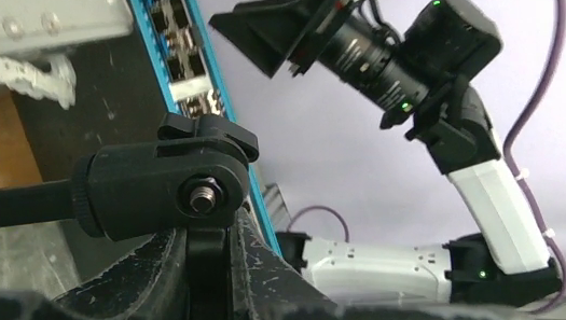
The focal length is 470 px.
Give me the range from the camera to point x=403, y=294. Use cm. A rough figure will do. 64 centimeters.
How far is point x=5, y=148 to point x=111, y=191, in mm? 411 millimeters.
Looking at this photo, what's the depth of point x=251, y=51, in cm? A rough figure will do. 43 centimeters.
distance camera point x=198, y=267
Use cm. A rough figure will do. 10 centimeters.
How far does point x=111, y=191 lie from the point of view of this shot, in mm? 104 millimeters.
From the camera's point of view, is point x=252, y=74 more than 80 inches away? No.
